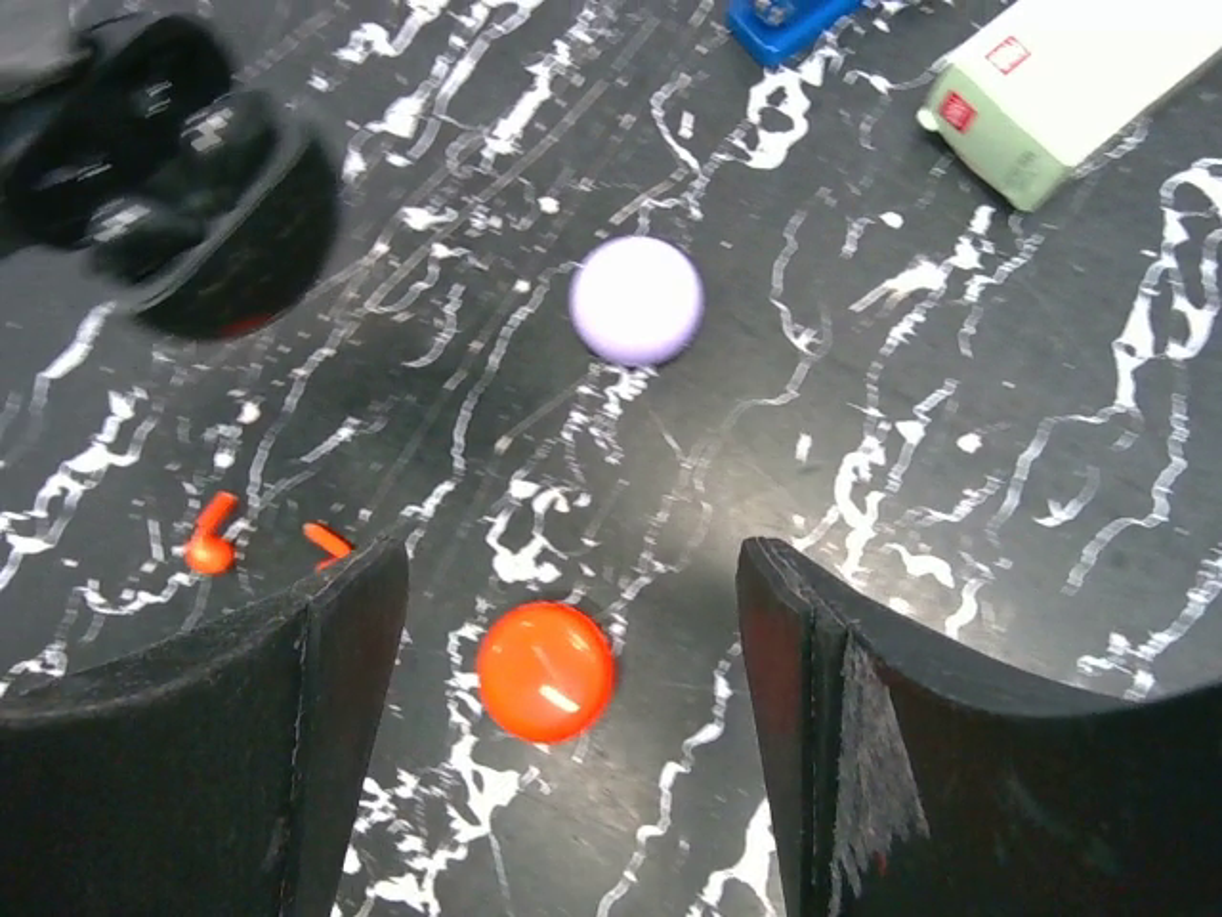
What's the round red puck's width? Tell me briefly.
Answer:
2.0 in wide.
How much distance separates the camera from the round red puck? Tell me briefly.
Answer:
Somewhere near 10.3 in.
